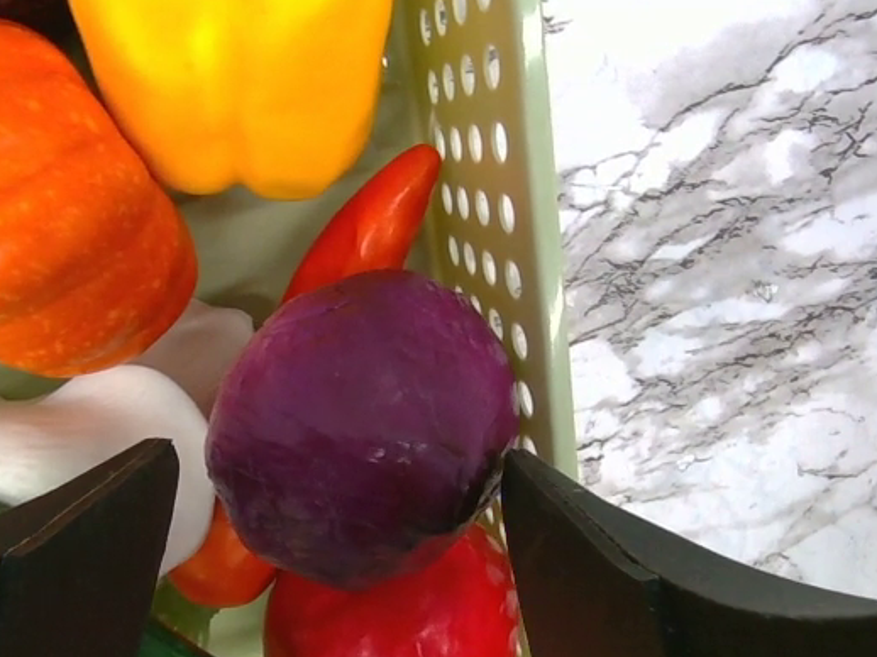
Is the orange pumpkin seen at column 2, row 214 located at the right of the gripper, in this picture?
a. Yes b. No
b. No
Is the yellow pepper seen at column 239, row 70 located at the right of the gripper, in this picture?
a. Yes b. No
b. No
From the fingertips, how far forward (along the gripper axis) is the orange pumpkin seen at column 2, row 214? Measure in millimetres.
22 mm
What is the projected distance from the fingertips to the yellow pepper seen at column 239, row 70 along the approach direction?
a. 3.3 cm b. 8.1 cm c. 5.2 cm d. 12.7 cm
c. 5.2 cm
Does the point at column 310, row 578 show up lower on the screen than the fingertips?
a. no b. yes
b. yes
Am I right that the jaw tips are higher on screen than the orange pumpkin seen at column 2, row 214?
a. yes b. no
b. no
